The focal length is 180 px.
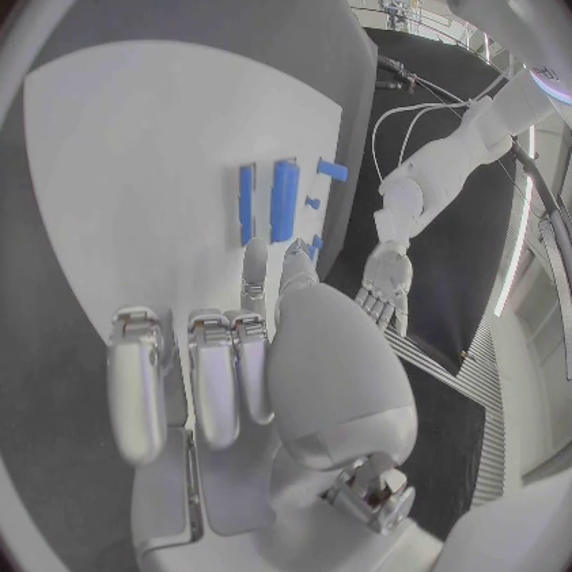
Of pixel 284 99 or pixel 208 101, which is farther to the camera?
pixel 284 99

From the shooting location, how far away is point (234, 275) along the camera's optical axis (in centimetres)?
17.2

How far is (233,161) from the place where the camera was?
12.2 centimetres

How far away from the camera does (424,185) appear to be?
278 millimetres

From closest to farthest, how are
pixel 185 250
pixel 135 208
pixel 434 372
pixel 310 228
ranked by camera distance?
pixel 135 208 → pixel 185 250 → pixel 310 228 → pixel 434 372

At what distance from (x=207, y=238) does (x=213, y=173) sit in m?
0.038

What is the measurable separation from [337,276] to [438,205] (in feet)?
2.824

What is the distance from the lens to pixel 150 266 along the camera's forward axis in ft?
0.304

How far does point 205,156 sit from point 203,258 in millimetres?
59

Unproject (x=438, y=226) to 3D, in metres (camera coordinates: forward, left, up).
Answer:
(0.714, -0.763, 0.244)

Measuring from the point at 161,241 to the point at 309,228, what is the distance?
9.80 inches

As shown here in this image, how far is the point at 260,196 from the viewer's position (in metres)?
0.151

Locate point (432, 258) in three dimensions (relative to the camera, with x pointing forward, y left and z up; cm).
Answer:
(79.5, -78.7, 11.9)

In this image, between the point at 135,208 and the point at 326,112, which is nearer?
the point at 135,208

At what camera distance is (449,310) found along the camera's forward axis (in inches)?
32.53

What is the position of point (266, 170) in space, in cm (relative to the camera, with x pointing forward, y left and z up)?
(14.7, 1.7, 8.0)

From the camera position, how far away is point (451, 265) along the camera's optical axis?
0.739 m

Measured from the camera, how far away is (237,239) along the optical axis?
0.158 metres

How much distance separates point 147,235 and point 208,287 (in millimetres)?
66

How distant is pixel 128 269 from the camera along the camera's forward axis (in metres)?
0.080

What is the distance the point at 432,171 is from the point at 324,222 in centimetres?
25.0

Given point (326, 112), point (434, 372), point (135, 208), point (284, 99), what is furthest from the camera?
point (434, 372)

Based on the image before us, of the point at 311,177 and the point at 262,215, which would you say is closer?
the point at 262,215
